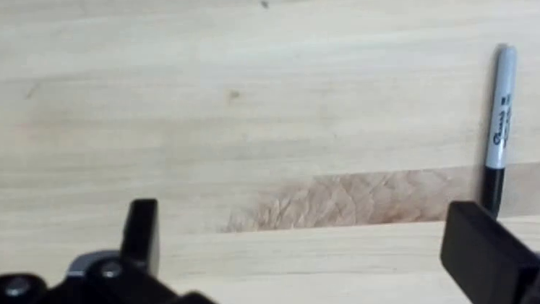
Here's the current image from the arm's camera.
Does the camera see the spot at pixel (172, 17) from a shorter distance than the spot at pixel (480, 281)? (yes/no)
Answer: No
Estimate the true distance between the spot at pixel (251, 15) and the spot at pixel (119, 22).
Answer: Approximately 9.3 cm
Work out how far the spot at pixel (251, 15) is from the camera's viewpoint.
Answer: Approximately 37.2 cm
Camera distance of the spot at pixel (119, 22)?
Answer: Approximately 36.4 cm
